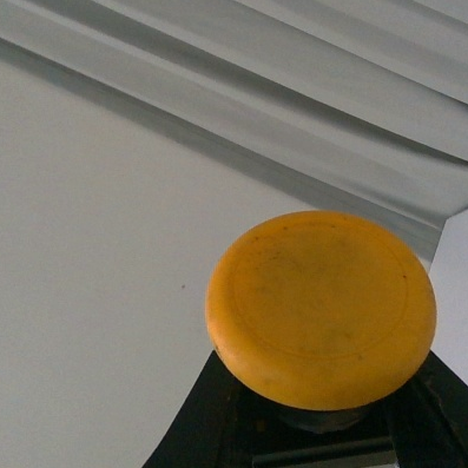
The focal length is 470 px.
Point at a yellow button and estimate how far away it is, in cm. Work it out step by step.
Position in the image: (321, 305)
Opposite edges: (244, 234), (397, 388)
Size in the image = √((397 − 244)² + (388 − 234)²) = 217 px
Physical size ≈ 3.3 cm
Depth = focal length × physical size / size in the image = 470 × 3.3 / 217 = 7.1 cm
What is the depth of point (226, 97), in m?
0.701
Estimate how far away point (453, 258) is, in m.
0.794
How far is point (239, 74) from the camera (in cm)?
63.4
